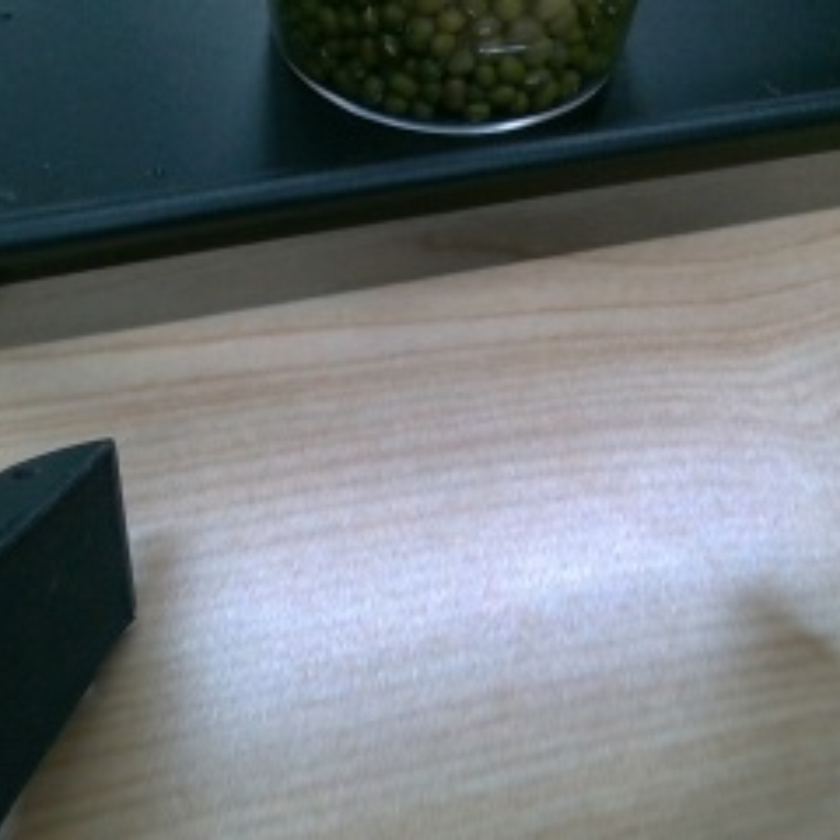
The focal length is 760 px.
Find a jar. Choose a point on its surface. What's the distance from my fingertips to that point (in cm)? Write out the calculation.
Where the fingertips would meet: at (492, 470), depth ≈ 11.4 cm
Jar: at (439, 64), depth ≈ 11.4 cm
Forward = object depth − fingertip depth = 11.4 − 11.4 = 0.0 cm
Right of the fingertips ≈ -0.8 cm
Down from the fingertips ≈ -6.1 cm
Total distance = √(forward² + right² + down²) = √(0.0² + (-0.8)² + (-6.1)²) = 6.2 cm
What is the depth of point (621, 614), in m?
0.100
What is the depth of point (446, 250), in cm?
12.8
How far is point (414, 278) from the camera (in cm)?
12.5
